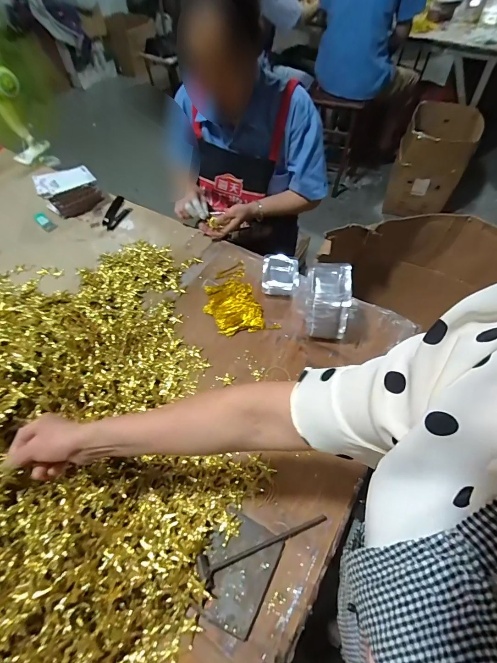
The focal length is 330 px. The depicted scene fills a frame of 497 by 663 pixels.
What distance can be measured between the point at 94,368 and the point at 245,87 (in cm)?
72.7

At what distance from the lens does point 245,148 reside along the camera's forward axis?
90.5cm

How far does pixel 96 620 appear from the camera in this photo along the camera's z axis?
41.1 cm

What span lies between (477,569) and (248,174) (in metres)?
0.952

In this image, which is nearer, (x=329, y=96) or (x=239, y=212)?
(x=239, y=212)

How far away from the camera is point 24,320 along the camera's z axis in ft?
2.244

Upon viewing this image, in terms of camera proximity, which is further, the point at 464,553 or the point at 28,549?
the point at 28,549

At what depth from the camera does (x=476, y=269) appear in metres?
1.135

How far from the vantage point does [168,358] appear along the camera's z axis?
2.226ft

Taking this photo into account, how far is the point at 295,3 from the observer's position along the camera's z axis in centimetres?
185.6

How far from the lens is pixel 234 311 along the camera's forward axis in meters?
0.741

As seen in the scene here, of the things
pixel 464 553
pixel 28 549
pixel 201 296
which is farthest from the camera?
pixel 201 296

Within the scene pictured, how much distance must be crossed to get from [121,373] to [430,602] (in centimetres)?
55.1

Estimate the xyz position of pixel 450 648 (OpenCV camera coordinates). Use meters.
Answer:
(0.106, 0.167, 0.172)

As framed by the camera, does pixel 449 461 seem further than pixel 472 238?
No

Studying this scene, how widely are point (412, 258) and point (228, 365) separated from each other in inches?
36.47

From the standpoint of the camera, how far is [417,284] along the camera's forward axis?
127.1cm

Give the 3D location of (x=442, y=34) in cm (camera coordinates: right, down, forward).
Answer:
(109.2, -167.5, 184.3)

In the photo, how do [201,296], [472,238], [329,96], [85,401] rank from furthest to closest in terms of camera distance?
[329,96] → [472,238] → [201,296] → [85,401]

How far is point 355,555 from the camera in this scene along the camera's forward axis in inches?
8.96

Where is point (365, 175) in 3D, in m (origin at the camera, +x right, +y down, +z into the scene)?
(0.852, -1.137, 2.388)

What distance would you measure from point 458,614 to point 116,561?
0.419 metres

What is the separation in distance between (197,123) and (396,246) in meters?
0.755
